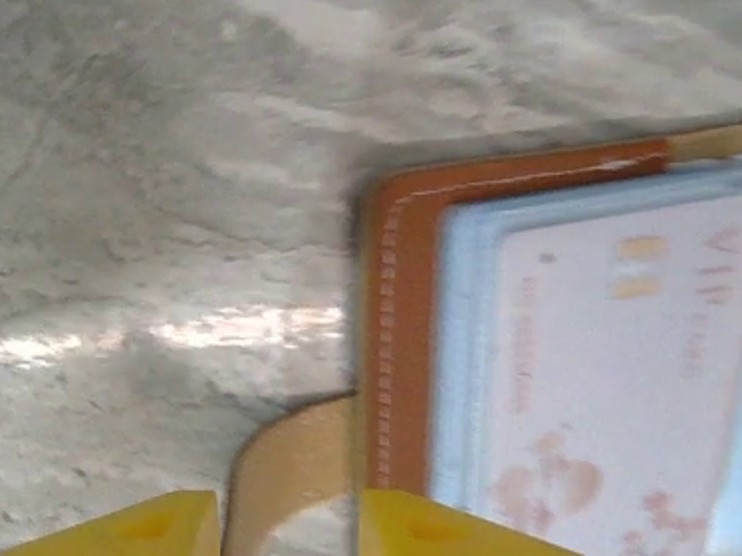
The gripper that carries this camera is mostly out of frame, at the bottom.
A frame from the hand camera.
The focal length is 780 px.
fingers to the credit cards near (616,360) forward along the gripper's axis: 5 cm
